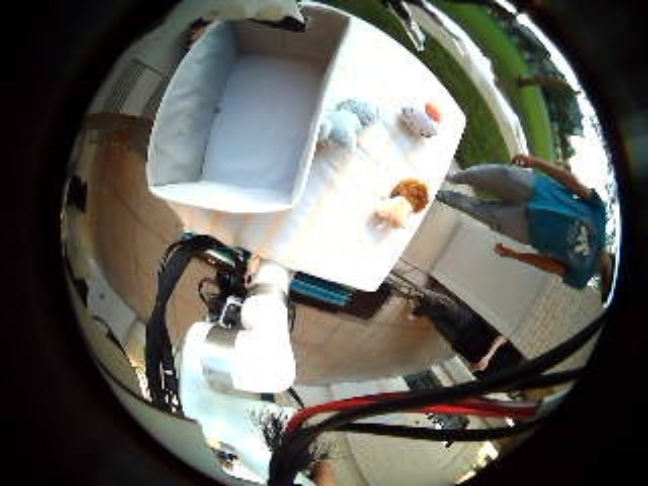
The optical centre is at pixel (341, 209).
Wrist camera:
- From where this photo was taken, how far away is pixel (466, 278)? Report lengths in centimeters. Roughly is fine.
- That's 121 centimeters.
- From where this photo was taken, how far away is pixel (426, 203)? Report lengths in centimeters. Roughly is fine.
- That's 34 centimeters.
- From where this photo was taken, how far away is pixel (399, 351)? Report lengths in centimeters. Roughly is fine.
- That's 215 centimeters.
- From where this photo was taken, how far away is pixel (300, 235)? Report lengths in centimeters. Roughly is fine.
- That's 35 centimeters.
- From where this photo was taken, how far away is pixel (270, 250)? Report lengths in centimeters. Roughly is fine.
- That's 34 centimeters.
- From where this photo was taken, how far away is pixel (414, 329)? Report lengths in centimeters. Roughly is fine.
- That's 198 centimeters.
